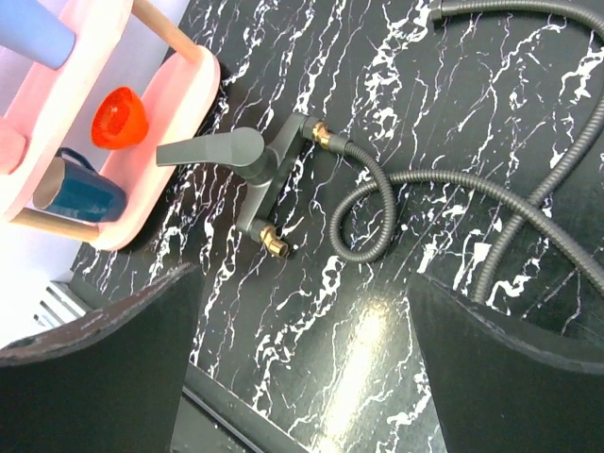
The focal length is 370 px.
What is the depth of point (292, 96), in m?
0.54
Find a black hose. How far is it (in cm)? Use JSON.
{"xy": [583, 19], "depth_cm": 35.5}
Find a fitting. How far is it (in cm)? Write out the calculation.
Location: (277, 247)
Endpoints: (263, 228), (284, 257)
Size in the image = √((284 − 263)² + (257 − 228)²) = 36 px
Actual size ≈ 4.4 cm
Distance from the camera = focal length × actual size ÷ size in the image = 370 × 4.4 ÷ 36 = 45.2 cm
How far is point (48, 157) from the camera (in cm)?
47.1
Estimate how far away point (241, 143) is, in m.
0.41
